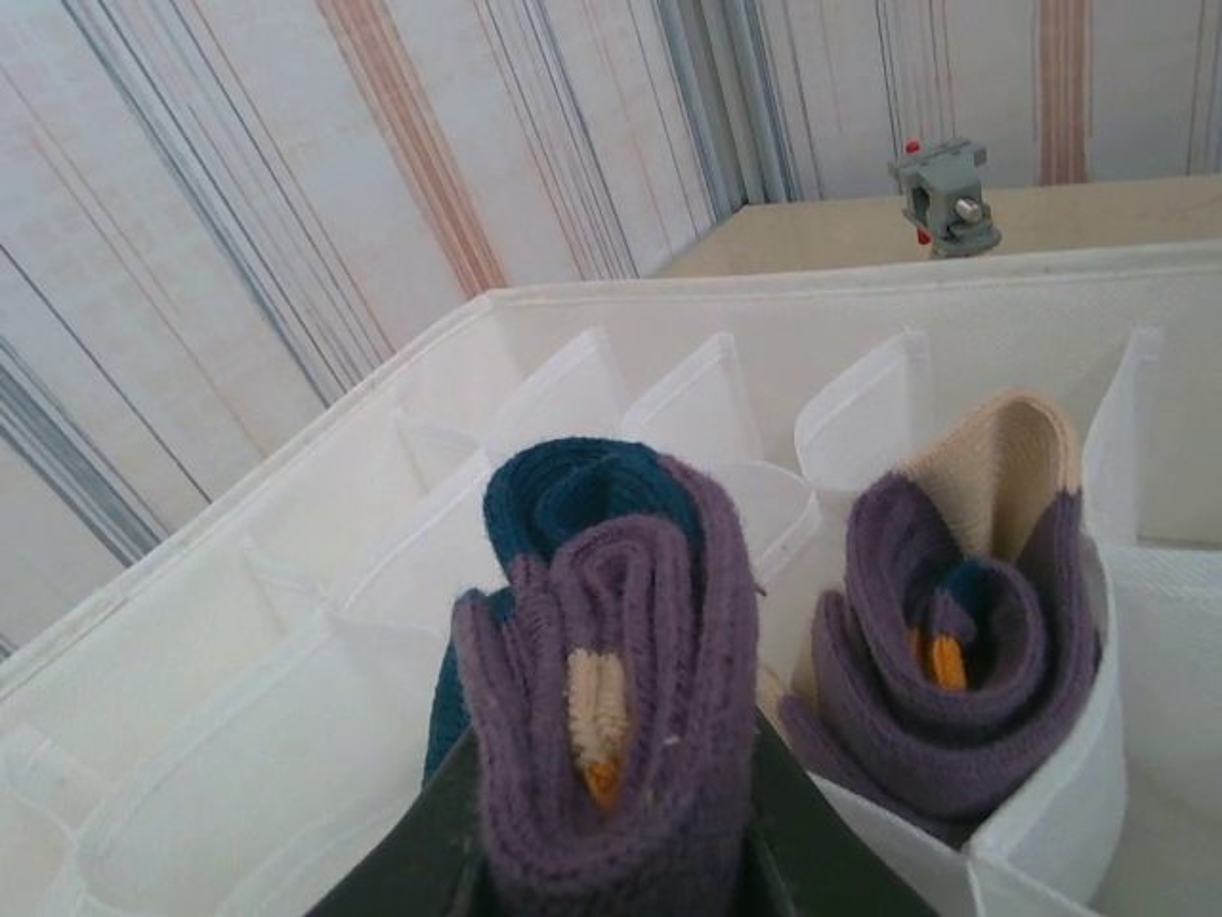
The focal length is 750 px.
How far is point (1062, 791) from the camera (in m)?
0.119
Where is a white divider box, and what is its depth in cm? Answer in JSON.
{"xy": [249, 612], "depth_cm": 25.8}
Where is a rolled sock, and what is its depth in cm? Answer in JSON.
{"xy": [602, 669], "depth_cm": 7.8}
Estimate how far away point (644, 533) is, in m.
0.090
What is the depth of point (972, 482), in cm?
14.9
